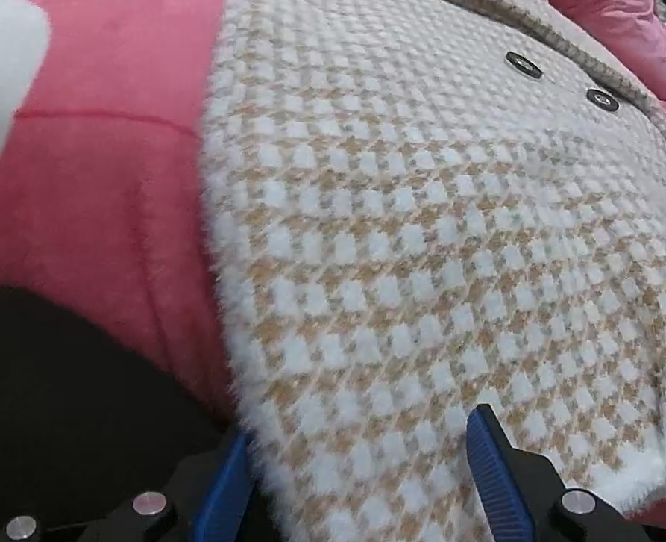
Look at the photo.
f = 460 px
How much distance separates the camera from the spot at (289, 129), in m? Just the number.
0.143
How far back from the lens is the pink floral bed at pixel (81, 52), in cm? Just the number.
14.1
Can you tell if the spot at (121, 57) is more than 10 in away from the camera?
No.
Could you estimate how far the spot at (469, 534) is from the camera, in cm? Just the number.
10.2
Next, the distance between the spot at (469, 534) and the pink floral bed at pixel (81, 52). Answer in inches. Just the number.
8.1
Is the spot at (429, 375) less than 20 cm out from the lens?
Yes.
